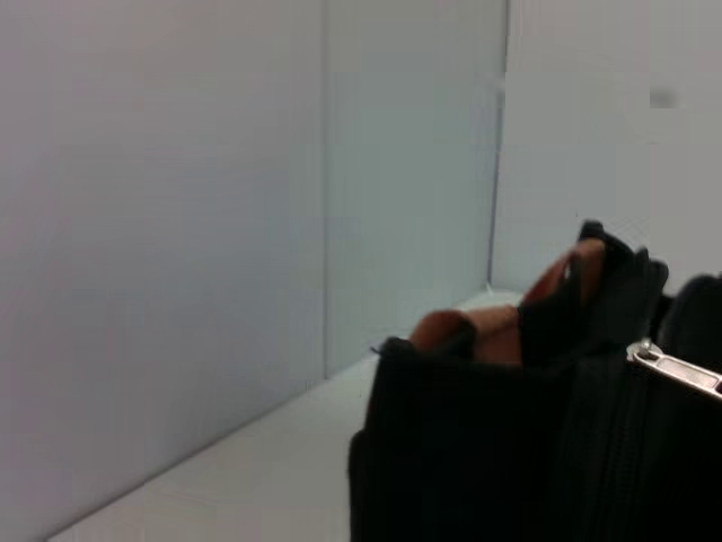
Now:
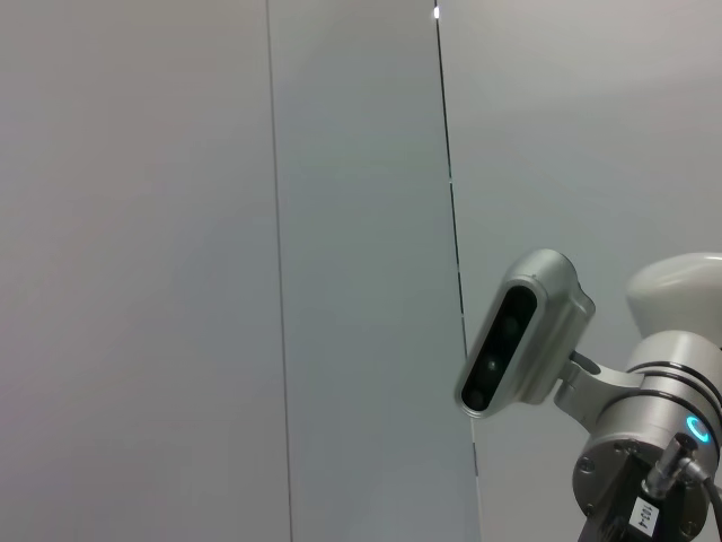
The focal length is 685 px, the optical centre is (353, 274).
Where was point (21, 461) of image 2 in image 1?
[74, 98]
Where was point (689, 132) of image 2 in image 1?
out of view
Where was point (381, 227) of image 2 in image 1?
out of view
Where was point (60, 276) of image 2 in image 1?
out of view
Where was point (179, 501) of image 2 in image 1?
[228, 158]
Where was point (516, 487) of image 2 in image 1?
[539, 180]
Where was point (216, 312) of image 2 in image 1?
out of view
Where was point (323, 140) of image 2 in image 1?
out of view
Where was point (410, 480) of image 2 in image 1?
[440, 166]
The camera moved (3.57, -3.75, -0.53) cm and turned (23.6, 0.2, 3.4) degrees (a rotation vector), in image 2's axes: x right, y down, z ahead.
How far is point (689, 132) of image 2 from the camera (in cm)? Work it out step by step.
In image 1: out of view, so can't triangulate
Depth: about 81.6 cm
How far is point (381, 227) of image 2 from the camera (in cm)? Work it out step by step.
In image 1: out of view, so can't triangulate
Depth: about 81.3 cm
